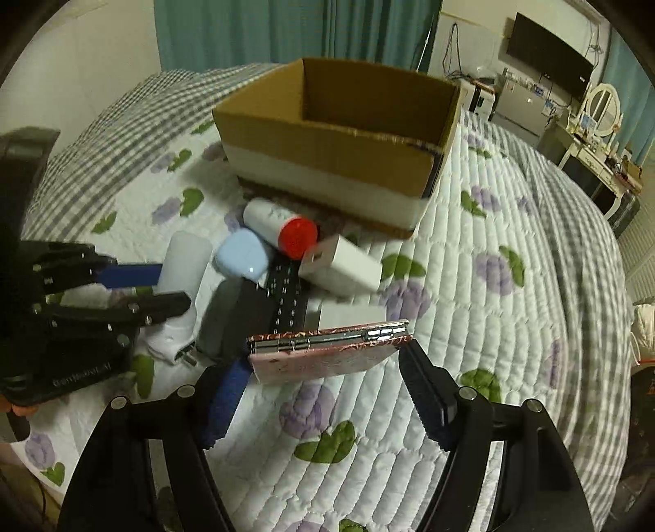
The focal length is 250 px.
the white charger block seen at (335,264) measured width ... 2.5 inches.
